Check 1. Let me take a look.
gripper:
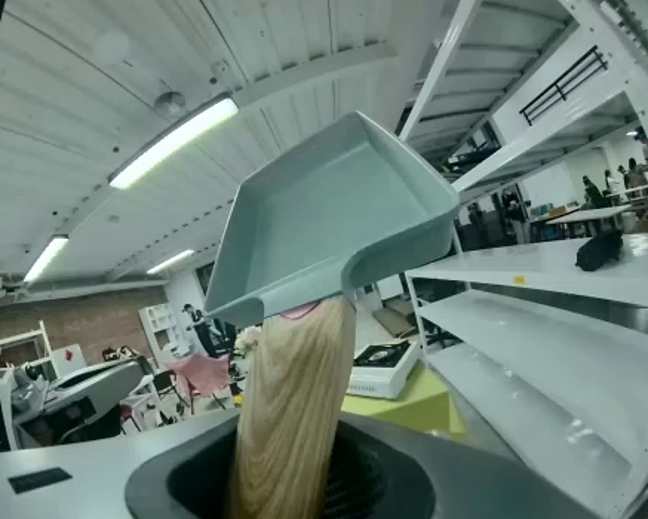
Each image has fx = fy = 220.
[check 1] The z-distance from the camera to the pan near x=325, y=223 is 18 cm.
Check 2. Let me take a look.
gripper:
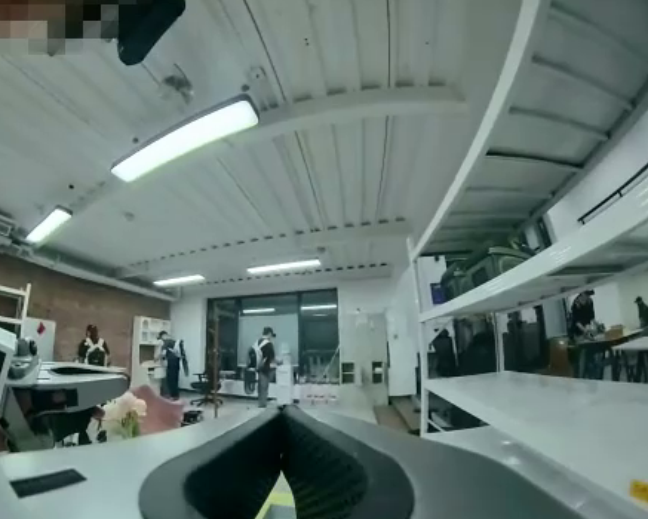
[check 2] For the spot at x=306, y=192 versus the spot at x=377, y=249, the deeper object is the spot at x=377, y=249.
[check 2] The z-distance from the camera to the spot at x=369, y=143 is 195 cm.
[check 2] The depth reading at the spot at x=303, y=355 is 444 cm.
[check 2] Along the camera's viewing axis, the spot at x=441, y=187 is 252 cm out.
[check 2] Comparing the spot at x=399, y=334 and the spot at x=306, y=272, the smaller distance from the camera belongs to the spot at x=399, y=334.
